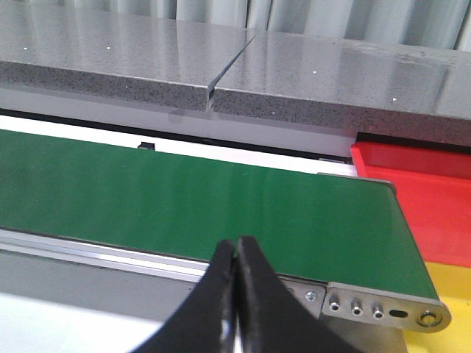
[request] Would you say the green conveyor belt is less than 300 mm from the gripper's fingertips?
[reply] yep
